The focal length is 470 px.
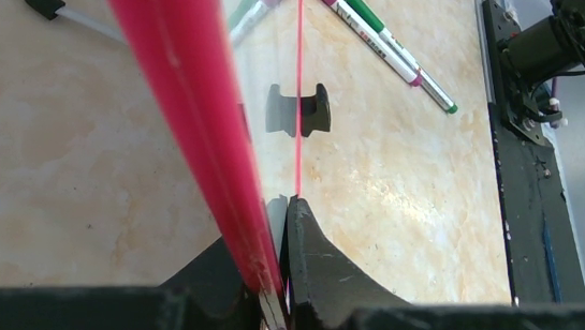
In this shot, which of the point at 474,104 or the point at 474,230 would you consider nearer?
the point at 474,230

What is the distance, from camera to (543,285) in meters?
0.411

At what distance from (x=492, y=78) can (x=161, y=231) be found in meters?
0.428

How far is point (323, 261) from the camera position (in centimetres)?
9.2

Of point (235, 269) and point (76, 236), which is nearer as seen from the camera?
point (235, 269)

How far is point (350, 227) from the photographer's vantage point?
28.5 centimetres

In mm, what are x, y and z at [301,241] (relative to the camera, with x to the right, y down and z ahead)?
(2, 16, 100)

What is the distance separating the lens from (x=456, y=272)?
0.337 m

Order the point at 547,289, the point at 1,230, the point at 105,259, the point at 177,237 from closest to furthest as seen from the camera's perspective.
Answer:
the point at 1,230 → the point at 105,259 → the point at 177,237 → the point at 547,289

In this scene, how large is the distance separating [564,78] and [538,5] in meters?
0.146

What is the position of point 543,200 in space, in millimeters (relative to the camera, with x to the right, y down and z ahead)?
(251, 36, 474)

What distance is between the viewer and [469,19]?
53.6cm

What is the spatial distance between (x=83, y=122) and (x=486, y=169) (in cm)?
34.9

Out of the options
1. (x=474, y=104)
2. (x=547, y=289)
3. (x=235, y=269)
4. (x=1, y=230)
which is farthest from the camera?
(x=474, y=104)

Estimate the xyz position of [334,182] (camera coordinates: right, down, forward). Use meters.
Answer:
(0.025, 0.011, 0.289)

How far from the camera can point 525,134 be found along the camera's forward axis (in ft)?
1.609

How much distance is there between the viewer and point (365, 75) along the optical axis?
35.6cm

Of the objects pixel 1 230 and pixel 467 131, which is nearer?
pixel 1 230

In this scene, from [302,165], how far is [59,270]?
5.72 inches

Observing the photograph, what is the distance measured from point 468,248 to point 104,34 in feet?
0.961

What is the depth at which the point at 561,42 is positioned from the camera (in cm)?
47.9

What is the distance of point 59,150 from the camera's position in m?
0.189
